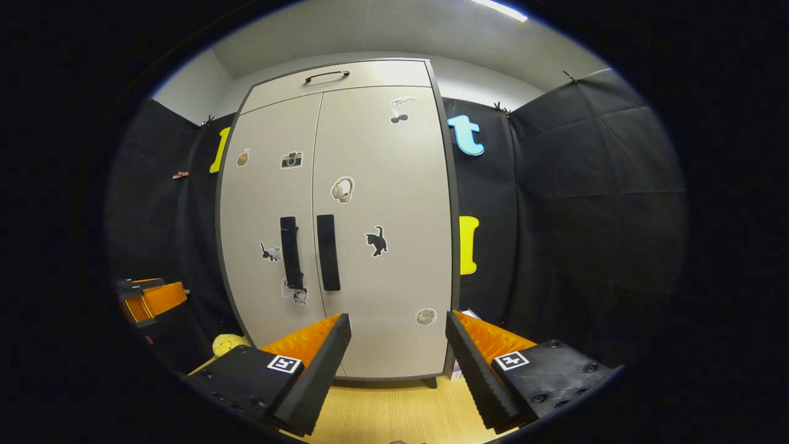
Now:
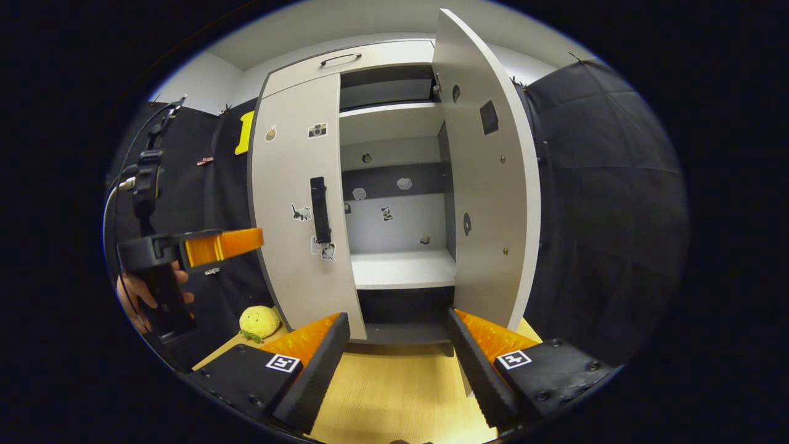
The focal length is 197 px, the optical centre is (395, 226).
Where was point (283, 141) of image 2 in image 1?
[255, 168]
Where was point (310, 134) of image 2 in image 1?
[284, 164]
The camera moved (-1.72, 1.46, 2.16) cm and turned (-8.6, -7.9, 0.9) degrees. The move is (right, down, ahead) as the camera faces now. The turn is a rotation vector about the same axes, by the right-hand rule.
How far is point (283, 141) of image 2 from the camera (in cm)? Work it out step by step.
Match in image 1: (255, 168)
Lens distortion: too large to triangulate
Depth by eye ≈ 30.4 cm
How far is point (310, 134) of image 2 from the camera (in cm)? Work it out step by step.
Match in image 1: (284, 164)
Lens distortion: too large to triangulate
Depth by eye ≈ 30.1 cm
